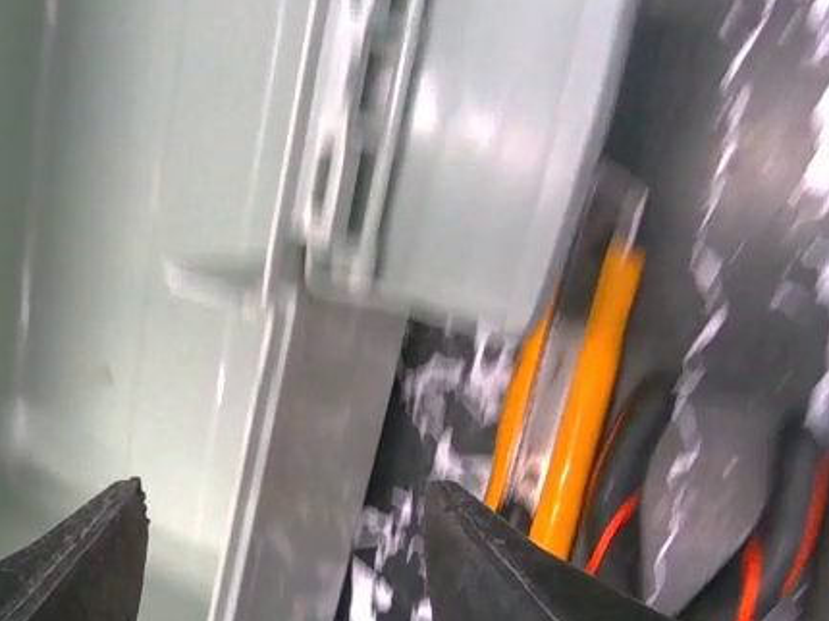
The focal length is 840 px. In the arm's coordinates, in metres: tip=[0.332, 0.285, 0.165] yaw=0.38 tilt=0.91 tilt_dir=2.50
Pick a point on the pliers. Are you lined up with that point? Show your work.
Pliers: pixel (752, 583)
Where the gripper would land if lowered straight down: (502, 398)
Offset right in the picture ~ 0.072 m
Offset up in the picture ~ -0.047 m
Picture right, in the arm's axes = (cos(yaw), sin(yaw)) = (cos(0.38), sin(0.38)) = (0.929, 0.371)
Picture up, in the arm's axes = (-sin(yaw), cos(yaw)) = (-0.371, 0.929)
Move = offset right * picture right + offset up * picture up = 0.072 * (0.929, 0.371) + (-0.047) * (-0.371, 0.929) = (0.084, -0.017) m
New position = tip + move = (0.332, 0.285) + (0.084, -0.017) = (0.416, 0.268) m
Distance to move = sqrt(0.084**2 + (-0.017)**2) = 0.086 m
Lined up (within 0.02 m)? 0.086 >= 0.02, so no
